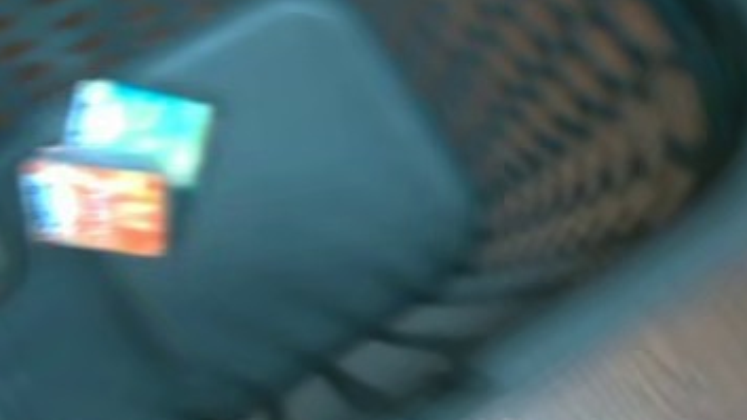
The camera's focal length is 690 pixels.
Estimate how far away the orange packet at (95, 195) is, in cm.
41.2
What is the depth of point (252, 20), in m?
0.455
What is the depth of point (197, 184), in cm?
43.8
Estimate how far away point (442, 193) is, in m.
0.449
